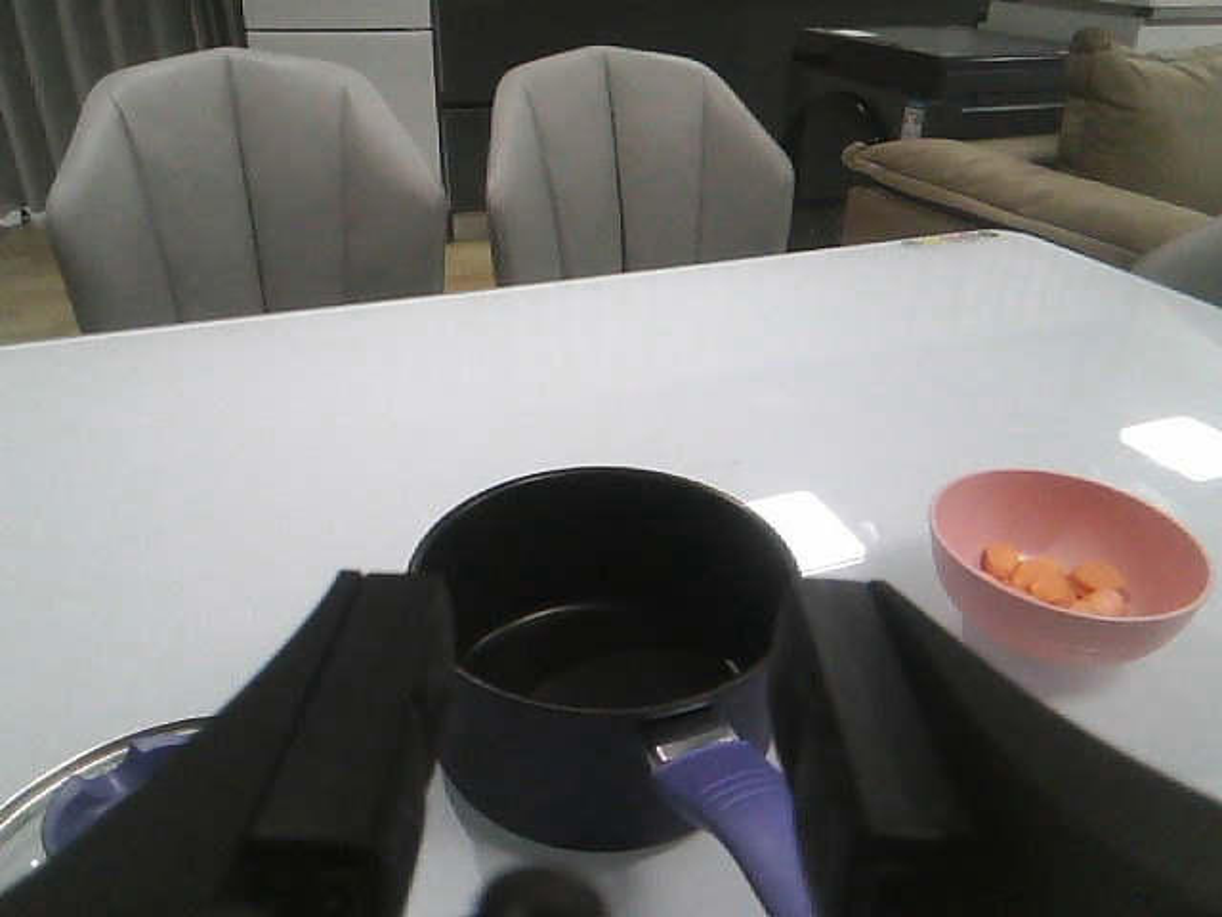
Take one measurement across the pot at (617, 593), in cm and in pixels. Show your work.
True span ≈ 17.4 cm
Edge pixels: (598, 469), (615, 849)
Span in pixels = sqrt((615 - 598)^2 + (849 - 469)^2) = 380 px
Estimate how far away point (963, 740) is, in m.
0.083
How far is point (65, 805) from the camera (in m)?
0.383
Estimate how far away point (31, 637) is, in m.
0.488
